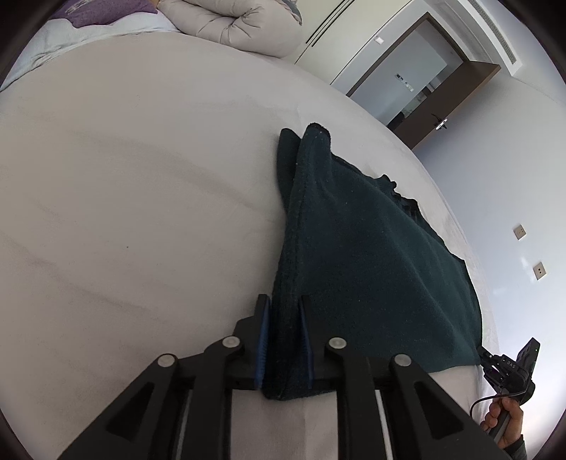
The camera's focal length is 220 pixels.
**Point to a white bed sheet.**
(124, 212)

**What's the camera's distance to point (415, 214)? In cm, please. Leave out the unit.**
33.9

**Is point (247, 310) further back in the scene than point (354, 370)? (yes/no)**
Yes

**Check whether the camera can see a dark teal knit garment. (yes/no)**
Yes

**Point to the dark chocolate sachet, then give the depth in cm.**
No dark chocolate sachet visible

